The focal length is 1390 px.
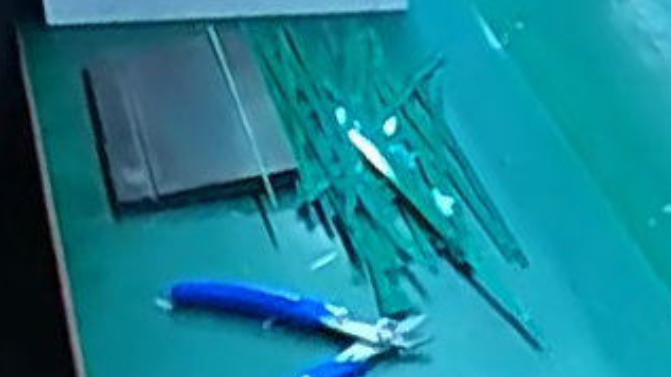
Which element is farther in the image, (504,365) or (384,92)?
(384,92)

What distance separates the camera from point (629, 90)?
91.3 cm

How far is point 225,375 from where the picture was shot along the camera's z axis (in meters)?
0.67

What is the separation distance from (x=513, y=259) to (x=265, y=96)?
196 millimetres

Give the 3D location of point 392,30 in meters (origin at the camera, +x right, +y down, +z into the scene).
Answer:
(0.038, -0.105, 0.931)

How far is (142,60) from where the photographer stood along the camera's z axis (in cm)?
88.4

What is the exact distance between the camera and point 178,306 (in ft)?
2.33

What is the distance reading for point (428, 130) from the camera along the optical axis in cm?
84.0

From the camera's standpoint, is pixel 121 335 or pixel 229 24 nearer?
pixel 121 335

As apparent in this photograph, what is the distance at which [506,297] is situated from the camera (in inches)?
28.46

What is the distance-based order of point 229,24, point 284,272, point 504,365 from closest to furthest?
1. point 504,365
2. point 284,272
3. point 229,24

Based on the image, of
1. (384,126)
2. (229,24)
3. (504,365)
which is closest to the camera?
(504,365)

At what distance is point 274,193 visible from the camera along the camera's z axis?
30.72 inches

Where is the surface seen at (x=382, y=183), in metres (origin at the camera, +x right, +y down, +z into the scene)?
(0.026, -0.003, 0.783)

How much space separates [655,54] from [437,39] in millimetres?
151

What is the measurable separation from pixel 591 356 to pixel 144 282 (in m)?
0.23

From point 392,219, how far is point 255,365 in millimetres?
133

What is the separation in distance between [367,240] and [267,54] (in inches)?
7.32

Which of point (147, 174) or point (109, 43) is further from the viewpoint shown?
point (109, 43)

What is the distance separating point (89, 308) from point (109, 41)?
0.25 m

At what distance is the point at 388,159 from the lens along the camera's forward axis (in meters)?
0.80

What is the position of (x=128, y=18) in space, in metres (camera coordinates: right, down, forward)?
(-0.134, -0.111, 0.927)

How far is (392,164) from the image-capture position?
0.80 m
